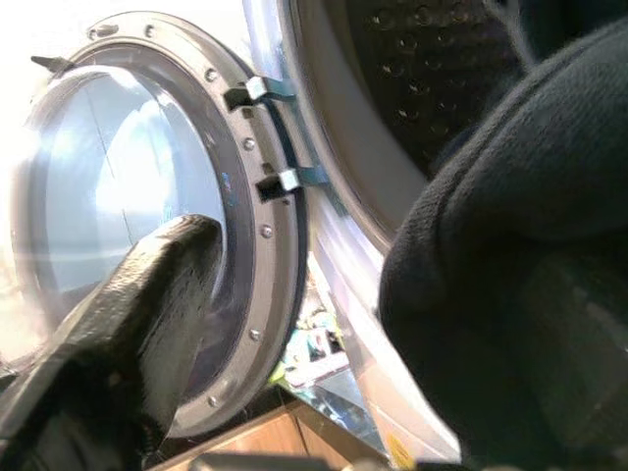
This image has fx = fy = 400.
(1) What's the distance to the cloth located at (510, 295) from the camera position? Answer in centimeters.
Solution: 8.1
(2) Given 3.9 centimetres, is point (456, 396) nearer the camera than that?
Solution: No.
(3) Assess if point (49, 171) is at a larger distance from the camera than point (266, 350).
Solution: Yes.
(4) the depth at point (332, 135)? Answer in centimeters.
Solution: 29.2
